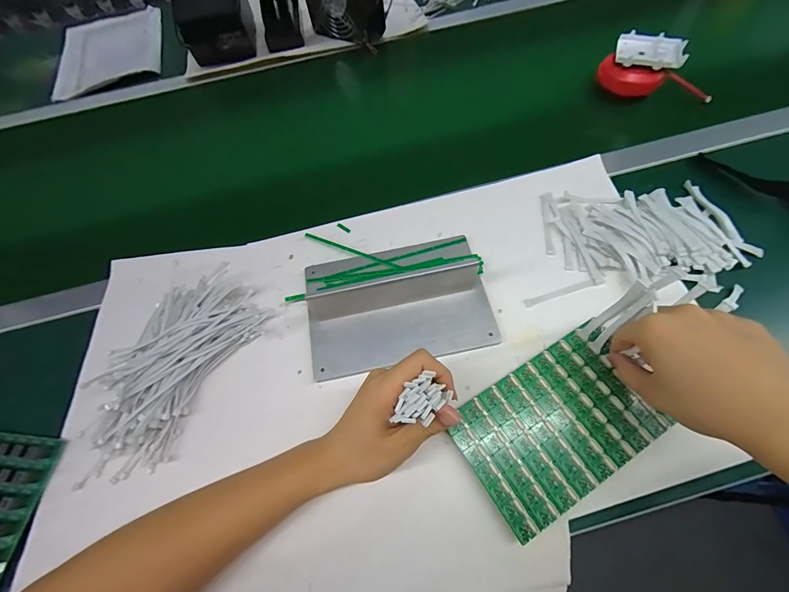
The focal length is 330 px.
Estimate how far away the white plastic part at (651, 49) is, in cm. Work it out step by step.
Edge pixels: (615, 46), (688, 54)
Real span ≈ 10.7 cm
Span in the image = √((688 - 615)² + (54 - 46)²) = 73 px
Depth = focal length · real span / span in the image = 330 · 10.7 / 73 = 48.4 cm
